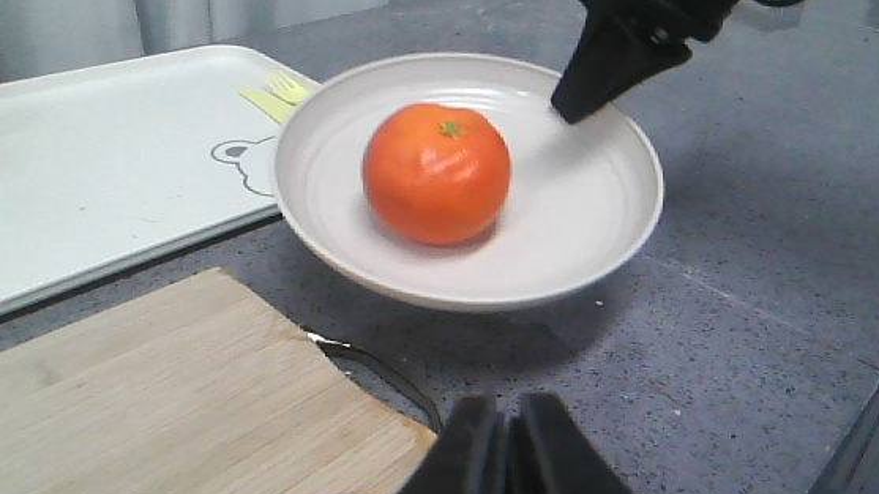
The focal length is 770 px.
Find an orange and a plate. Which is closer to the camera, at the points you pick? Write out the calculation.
Orange: pixel (436, 166), depth ≈ 35.8 cm
Plate: pixel (584, 204), depth ≈ 41.8 cm
Comparison: 35.8 < 41.8
Answer: orange
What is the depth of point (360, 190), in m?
0.405
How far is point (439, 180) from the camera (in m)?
0.358
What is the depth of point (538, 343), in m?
0.409
